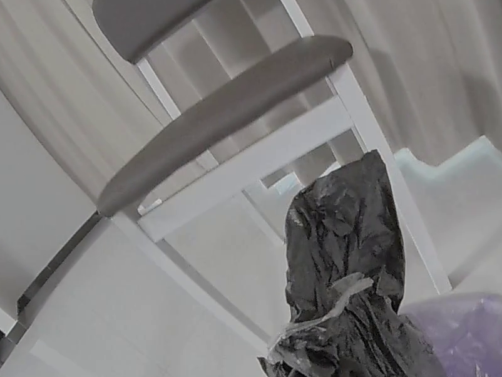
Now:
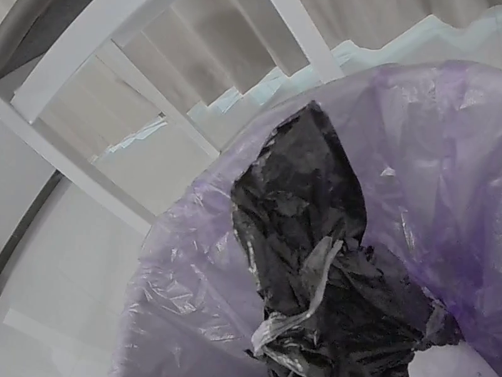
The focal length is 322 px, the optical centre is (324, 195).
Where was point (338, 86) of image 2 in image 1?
[458, 306]
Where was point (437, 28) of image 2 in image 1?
[487, 149]
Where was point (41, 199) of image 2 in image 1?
[80, 234]
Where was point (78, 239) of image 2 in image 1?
[127, 293]
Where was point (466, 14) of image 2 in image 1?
out of view
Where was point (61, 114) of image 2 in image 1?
[115, 165]
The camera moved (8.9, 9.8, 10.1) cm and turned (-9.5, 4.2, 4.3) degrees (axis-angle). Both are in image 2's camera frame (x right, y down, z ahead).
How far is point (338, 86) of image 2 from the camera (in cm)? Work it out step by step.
In image 1: (458, 306)
Lens distortion: too large to triangulate
Depth by eye ≈ 16.4 cm
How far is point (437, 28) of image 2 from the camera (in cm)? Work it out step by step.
In image 1: (487, 149)
Lens distortion: too large to triangulate
Depth by eye ≈ 65.1 cm
